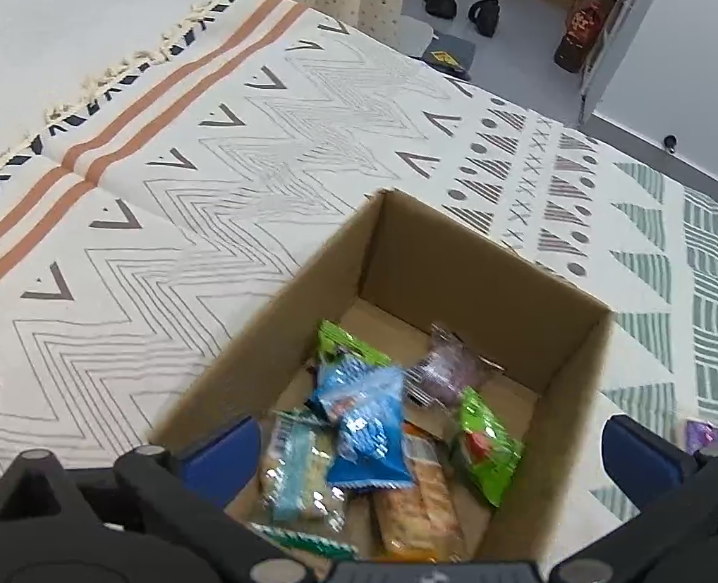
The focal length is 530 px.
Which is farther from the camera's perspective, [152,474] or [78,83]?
[78,83]

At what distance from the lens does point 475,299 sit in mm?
315

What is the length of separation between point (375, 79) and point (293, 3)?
0.176 metres

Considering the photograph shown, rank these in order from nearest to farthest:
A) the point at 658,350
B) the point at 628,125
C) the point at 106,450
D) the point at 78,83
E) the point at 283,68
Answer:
1. the point at 106,450
2. the point at 658,350
3. the point at 78,83
4. the point at 283,68
5. the point at 628,125

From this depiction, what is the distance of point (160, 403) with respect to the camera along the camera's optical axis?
0.967ft

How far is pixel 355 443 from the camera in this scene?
247 mm

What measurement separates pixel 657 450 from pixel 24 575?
0.118m

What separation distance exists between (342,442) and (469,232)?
135mm

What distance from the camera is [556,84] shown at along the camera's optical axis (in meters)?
1.644

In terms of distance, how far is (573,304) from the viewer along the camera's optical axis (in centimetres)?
27.9

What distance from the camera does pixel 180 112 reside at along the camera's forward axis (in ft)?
1.602

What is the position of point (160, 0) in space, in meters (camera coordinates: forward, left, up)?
(0.614, 0.291, 0.400)

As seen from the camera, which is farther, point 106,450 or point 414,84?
point 414,84

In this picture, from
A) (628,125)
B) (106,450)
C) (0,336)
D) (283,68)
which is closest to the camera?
(106,450)

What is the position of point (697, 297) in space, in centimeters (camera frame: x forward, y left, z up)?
(44.5, -33.5, -0.5)

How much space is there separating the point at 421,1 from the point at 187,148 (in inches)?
71.11

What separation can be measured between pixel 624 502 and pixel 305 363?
231mm

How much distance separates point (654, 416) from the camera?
0.347 m

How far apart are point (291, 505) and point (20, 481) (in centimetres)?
18.3

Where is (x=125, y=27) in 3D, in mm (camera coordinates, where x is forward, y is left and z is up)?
(566, 312, 333)

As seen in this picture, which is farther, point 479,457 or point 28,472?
point 479,457

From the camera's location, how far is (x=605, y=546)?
0.061 m

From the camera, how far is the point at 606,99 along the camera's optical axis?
1.393 m
